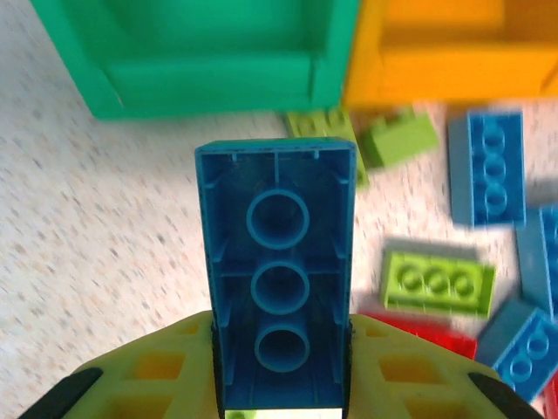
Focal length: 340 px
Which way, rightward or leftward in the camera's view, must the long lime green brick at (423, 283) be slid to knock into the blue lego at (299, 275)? leftward
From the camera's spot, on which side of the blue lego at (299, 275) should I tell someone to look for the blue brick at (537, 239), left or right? right
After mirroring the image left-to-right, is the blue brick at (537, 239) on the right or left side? left
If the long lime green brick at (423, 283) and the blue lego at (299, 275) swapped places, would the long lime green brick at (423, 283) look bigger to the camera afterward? yes
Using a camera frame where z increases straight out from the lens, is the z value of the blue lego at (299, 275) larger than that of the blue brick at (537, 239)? no
